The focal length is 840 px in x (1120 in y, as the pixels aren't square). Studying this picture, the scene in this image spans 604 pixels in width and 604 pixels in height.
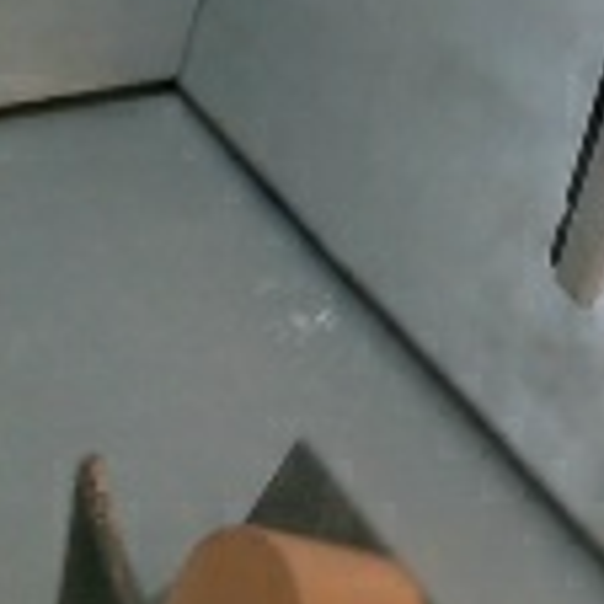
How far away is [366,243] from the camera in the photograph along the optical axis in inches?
18.26

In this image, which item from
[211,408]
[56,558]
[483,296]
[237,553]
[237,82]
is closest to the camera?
[237,553]

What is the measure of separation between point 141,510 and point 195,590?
0.402 ft

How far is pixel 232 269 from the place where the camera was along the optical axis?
1.469 feet

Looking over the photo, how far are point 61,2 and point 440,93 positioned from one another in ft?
0.744

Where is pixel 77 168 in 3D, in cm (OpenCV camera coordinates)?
(-12.4, -5.6, 46.6)

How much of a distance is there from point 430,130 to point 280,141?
0.092 m

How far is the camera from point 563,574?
0.377 meters

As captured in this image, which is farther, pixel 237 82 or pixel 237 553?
pixel 237 82

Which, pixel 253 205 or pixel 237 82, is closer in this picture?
pixel 253 205

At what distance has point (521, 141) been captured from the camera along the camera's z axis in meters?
0.452

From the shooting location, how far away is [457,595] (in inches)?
13.84

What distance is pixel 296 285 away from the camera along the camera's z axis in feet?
1.502

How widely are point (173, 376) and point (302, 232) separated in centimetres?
13.4

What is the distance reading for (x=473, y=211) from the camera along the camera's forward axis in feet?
1.472

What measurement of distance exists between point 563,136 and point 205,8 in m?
0.248

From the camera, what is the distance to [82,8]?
0.500 m

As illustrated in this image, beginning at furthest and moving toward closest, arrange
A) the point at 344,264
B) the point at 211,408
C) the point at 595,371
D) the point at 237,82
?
the point at 237,82 > the point at 344,264 > the point at 595,371 > the point at 211,408

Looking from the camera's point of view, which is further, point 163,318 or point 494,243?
point 494,243

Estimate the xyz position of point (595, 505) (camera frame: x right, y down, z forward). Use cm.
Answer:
(13.6, 7.0, 38.7)

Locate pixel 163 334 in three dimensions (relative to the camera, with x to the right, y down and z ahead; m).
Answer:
(-0.065, 0.011, 0.400)

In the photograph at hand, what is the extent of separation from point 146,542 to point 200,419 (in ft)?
0.192

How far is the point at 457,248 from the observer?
44.6cm
